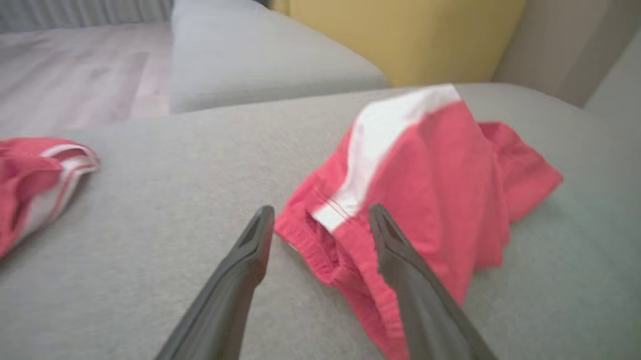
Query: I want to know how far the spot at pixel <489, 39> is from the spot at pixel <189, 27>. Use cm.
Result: 100.2
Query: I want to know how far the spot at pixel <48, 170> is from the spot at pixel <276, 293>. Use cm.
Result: 21.2
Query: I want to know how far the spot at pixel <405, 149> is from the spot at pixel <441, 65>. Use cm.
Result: 64.0
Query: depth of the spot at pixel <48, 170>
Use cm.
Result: 18.8
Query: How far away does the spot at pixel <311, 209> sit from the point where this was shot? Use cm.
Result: 16.9
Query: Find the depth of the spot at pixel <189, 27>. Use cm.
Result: 89.4
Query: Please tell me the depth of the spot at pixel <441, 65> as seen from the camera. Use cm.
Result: 63.3
